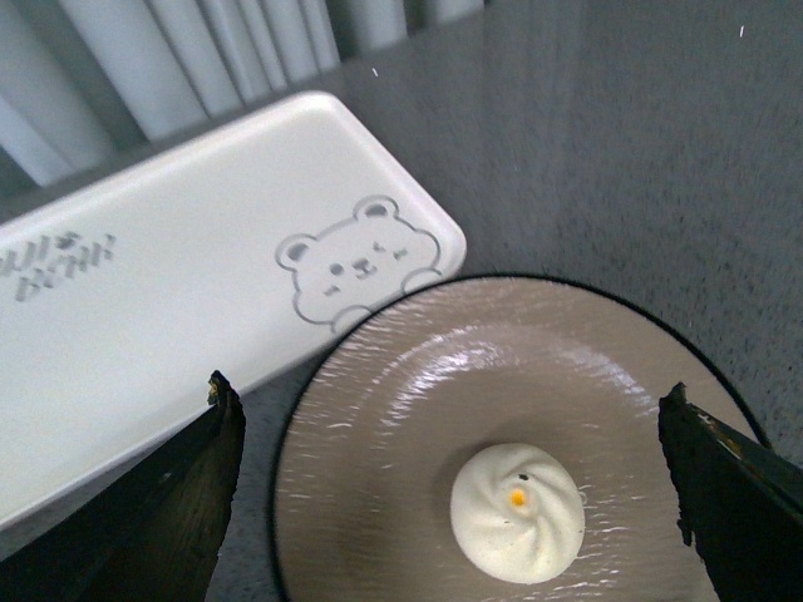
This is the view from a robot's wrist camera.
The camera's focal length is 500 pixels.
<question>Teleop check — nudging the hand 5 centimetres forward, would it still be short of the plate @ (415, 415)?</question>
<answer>Yep.</answer>
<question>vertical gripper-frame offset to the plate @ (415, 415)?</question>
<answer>11.0 centimetres down in the wrist view.</answer>
